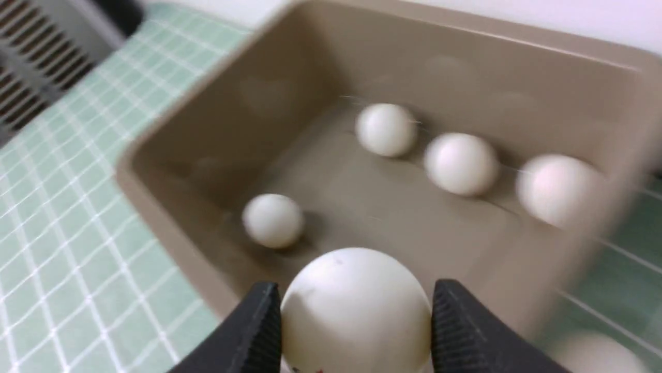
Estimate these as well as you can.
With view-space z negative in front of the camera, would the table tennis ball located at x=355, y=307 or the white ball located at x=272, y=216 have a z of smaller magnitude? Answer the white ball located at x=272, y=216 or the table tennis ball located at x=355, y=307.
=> the table tennis ball
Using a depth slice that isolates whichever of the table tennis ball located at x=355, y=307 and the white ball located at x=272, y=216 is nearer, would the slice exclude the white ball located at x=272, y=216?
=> yes
